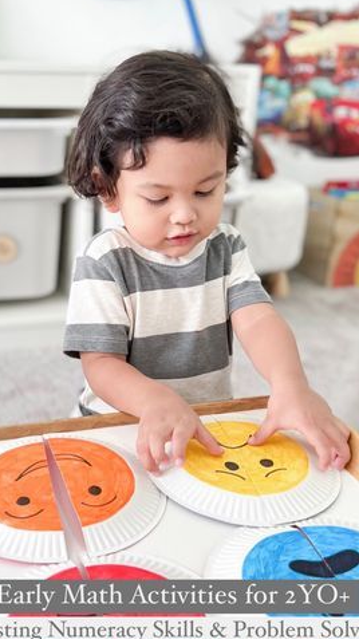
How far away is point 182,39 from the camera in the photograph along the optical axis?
2.10m

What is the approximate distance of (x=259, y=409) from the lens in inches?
26.7

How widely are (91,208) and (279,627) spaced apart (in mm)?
1438

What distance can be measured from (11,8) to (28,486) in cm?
169

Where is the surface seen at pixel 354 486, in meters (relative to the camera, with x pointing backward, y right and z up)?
(-0.57, 0.14, -0.13)

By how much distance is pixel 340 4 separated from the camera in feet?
7.53

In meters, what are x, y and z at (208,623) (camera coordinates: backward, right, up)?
(-0.39, 0.02, -0.16)

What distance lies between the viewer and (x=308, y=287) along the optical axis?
7.67 ft

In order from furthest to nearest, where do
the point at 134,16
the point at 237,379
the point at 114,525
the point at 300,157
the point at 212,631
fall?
the point at 300,157, the point at 134,16, the point at 237,379, the point at 114,525, the point at 212,631

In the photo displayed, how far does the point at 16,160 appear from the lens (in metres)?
1.67

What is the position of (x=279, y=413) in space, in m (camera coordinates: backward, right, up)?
(-0.63, 0.09, -0.08)

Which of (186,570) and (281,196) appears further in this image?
(281,196)

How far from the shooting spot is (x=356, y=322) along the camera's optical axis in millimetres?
2060

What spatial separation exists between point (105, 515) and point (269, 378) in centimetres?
25

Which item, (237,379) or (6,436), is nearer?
(6,436)

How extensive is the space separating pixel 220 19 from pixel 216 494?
75.0 inches

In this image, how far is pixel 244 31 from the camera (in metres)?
2.19

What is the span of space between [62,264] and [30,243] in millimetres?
186

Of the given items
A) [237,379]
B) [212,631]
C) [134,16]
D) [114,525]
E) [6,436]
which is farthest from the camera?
[134,16]

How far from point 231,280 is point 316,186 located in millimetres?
1735

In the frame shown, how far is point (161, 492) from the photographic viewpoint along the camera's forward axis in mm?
539

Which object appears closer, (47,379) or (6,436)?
(6,436)

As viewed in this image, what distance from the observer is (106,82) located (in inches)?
27.4
